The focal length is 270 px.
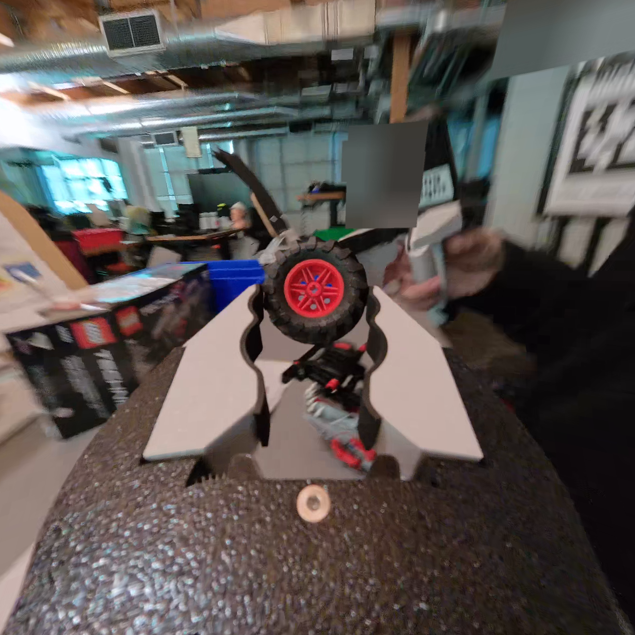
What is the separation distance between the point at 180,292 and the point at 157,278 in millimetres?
41

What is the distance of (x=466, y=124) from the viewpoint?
4.413 metres

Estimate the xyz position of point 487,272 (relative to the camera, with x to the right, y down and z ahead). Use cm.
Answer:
(16.9, -4.5, 27.1)

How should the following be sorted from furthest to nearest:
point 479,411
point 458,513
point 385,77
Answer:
point 385,77, point 479,411, point 458,513

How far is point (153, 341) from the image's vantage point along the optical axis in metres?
0.375

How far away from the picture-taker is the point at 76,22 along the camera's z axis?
346.2cm

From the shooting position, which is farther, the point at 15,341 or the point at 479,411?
the point at 15,341

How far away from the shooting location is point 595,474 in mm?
195

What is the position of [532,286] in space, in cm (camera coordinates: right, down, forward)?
(21.5, -3.1, 27.4)

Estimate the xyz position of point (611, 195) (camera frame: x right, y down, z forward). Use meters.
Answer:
(0.632, -0.263, 0.589)

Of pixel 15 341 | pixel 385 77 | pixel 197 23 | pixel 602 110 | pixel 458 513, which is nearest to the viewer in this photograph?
pixel 458 513

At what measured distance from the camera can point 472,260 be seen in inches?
9.93

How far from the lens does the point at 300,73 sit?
4.454m

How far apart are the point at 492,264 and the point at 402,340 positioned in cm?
22.8

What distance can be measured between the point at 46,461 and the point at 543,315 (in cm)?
54.3

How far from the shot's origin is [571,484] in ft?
0.683

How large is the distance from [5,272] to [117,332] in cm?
17.5

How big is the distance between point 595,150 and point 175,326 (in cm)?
92.8

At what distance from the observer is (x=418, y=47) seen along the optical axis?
2964 mm

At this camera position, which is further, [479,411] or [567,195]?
[567,195]

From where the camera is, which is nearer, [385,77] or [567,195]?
[567,195]

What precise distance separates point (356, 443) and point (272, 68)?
6124 mm

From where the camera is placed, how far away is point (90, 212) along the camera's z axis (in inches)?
181.21
